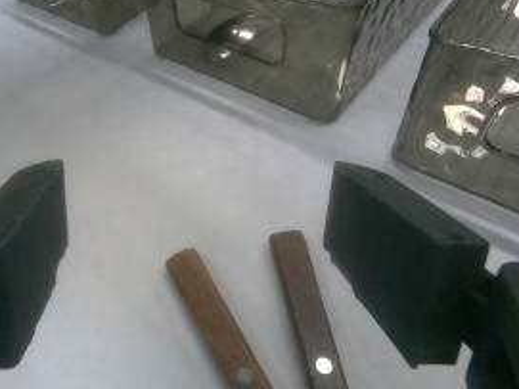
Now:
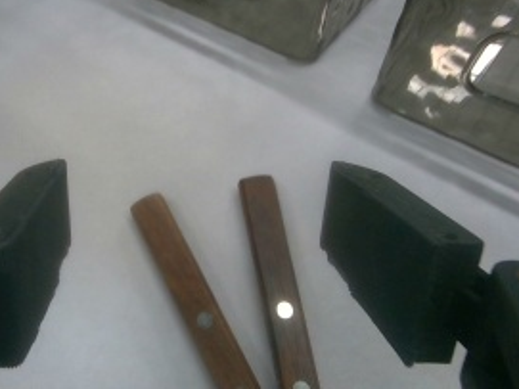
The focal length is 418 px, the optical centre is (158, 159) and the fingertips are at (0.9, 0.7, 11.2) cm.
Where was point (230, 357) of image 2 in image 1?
out of view
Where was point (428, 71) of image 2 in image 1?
[444, 130]
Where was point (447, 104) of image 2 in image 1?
[466, 161]
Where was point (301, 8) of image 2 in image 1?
[320, 73]
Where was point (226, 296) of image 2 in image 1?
[264, 352]
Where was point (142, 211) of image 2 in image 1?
[177, 266]
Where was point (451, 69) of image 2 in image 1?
[466, 129]
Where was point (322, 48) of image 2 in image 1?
[341, 109]
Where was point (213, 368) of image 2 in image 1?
out of view
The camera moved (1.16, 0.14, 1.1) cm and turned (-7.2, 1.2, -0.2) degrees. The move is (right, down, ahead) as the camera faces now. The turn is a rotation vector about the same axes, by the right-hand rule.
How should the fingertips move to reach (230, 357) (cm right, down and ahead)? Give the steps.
In image 1: out of view, so can't triangulate
Depth ≈ 14.8 cm
Right of the camera = (x − centre x) × depth ÷ focal length = (230 − 158) × 14.8 ÷ 418 = 2.5 cm
Down from the camera = (y − centre y) × depth ÷ focal length = (357 − 159) × 14.8 ÷ 418 = 7.0 cm
Offset = (right, down, depth) − fingertips = (2.5, 7.0, 14.8) − (0.9, 0.7, 11.2) = (1.6, 6.3, 3.6) cm
Between the fingers? no
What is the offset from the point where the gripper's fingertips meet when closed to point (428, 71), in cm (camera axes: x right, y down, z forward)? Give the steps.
In image 1: (444, 130)
Lens distortion: small
Corrected for the turn = (444, 130) rotated by (7.2, -1.2, 0.2) degrees = (436, 78)
Disparity in x = 436 − 428 = 8 px, too small to triangulate
Depth ≈ 18.3 cm
Right of the camera = (x − centre x) × depth ÷ focal length = (428 − 158) × 18.3 ÷ 418 = 11.8 cm
Down from the camera = (y − centre y) × depth ÷ focal length = (71 − 159) × 18.3 ÷ 418 = -3.9 cm
Offset = (right, down, depth) − fingertips = (11.8, -3.9, 18.3) − (0.9, 0.7, 11.2) = (10.9, -4.6, 7.1) cm
Between the fingers? no
